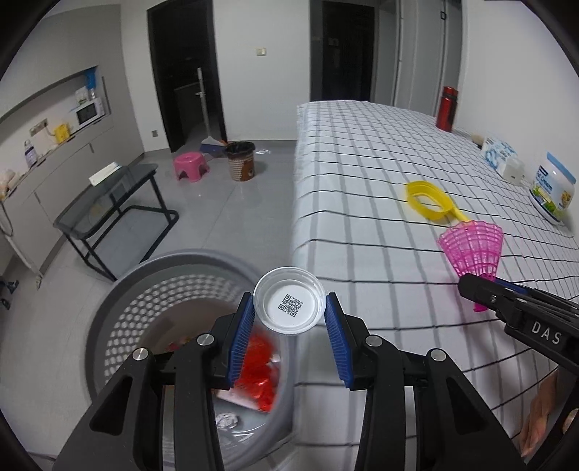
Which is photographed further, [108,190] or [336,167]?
[108,190]

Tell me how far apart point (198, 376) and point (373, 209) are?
0.267 m

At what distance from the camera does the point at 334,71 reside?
2637mm

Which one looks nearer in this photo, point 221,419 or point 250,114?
point 221,419

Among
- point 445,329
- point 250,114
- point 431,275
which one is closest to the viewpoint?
point 445,329

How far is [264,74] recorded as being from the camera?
1.694 m

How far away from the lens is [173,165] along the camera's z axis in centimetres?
208.5

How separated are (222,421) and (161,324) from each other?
213 mm

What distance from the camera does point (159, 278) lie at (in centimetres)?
26.7

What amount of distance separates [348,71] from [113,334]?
3874 mm

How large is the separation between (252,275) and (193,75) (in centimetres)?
344.7

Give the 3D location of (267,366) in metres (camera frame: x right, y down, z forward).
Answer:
(-0.034, 0.185, 0.295)

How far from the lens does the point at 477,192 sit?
0.314 m

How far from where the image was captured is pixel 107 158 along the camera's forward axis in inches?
68.67

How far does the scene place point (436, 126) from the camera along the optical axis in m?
0.647

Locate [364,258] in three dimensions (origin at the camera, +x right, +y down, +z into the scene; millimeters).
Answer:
(74, 16, 216)

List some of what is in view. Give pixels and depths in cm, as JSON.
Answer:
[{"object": "round white lid", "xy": [289, 300], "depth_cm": 12.8}]

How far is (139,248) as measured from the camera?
124.5 cm
